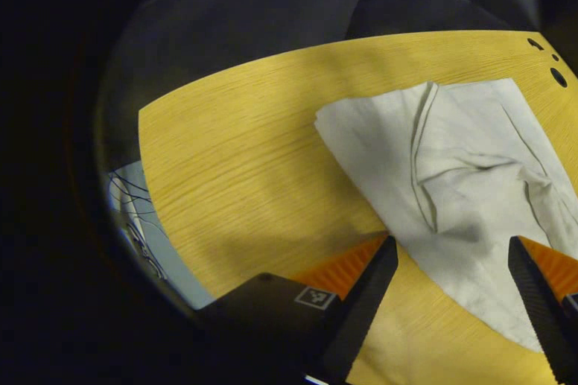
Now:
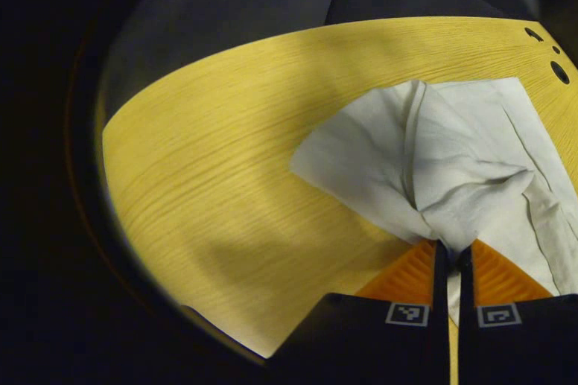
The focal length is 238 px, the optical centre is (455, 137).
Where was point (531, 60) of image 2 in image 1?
[533, 67]
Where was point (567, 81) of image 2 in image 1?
[565, 85]
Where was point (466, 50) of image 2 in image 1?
[482, 59]
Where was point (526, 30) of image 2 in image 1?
[529, 41]
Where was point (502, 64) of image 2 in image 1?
[510, 70]
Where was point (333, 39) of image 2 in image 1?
[388, 48]
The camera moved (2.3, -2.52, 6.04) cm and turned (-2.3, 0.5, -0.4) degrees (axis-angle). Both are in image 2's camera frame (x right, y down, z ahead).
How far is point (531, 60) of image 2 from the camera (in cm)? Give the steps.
Same point in image 1: (533, 67)
Lens distortion: too large to triangulate
Depth ≈ 35.2 cm
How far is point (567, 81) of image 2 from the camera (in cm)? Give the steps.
Same point in image 1: (565, 85)
Lens distortion: too large to triangulate
Depth ≈ 42.1 cm
